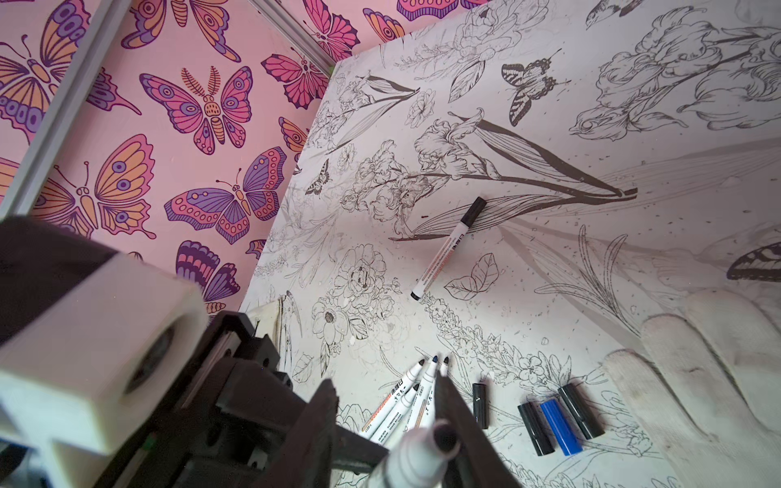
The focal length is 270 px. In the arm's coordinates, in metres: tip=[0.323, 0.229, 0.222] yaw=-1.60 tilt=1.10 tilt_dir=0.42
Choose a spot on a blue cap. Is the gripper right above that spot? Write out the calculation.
Blue cap: pixel (568, 441)
Going straight down, the gripper lands at: (540, 392)
Error right in the image ≈ 0.015 m
Error up in the image ≈ -0.031 m
Image right, in the arm's axes = (cos(yaw), sin(yaw)) = (cos(-1.60), sin(-1.60)) = (-0.029, -1.000)
Image up, in the arm's axes = (-sin(yaw), cos(yaw)) = (1.000, -0.029)
Move = error right * image right + error up * image up = 0.015 * (-0.029, -1.000) + (-0.031) * (1.000, -0.029) = (-0.031, -0.014) m
Goal = tip + move = (0.323, 0.229) + (-0.031, -0.014) = (0.292, 0.215) m
Distance to move = sqrt((-0.031)^2 + (-0.014)^2) = 0.034 m
Lined up (within 0.02 m)? 0.034 >= 0.02, so no
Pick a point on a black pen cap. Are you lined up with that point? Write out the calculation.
Black pen cap: pixel (579, 409)
Going straight down, the gripper lands at: (540, 392)
Error right in the image ≈ 0.027 m
Error up in the image ≈ -0.010 m
Image right, in the arm's axes = (cos(yaw), sin(yaw)) = (cos(-1.60), sin(-1.60)) = (-0.029, -1.000)
Image up, in the arm's axes = (-sin(yaw), cos(yaw)) = (1.000, -0.029)
Move = error right * image right + error up * image up = 0.027 * (-0.029, -1.000) + (-0.010) * (1.000, -0.029) = (-0.011, -0.027) m
Goal = tip + move = (0.323, 0.229) + (-0.011, -0.027) = (0.312, 0.202) m
Distance to move = sqrt((-0.011)^2 + (-0.027)^2) = 0.029 m
Lined up (within 0.02 m)? 0.029 >= 0.02, so no
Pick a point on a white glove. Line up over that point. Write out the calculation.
White glove: pixel (698, 438)
Going straight down, the gripper lands at: (540, 392)
Error right in the image ≈ 0.087 m
Error up in the image ≈ -0.022 m
Image right, in the arm's axes = (cos(yaw), sin(yaw)) = (cos(-1.60), sin(-1.60)) = (-0.029, -1.000)
Image up, in the arm's axes = (-sin(yaw), cos(yaw)) = (1.000, -0.029)
Move = error right * image right + error up * image up = 0.087 * (-0.029, -1.000) + (-0.022) * (1.000, -0.029) = (-0.025, -0.086) m
Goal = tip + move = (0.323, 0.229) + (-0.025, -0.086) = (0.298, 0.143) m
Distance to move = sqrt((-0.025)^2 + (-0.086)^2) = 0.090 m
Lined up before the move (within 0.02 m)? 0.090 >= 0.02, so no
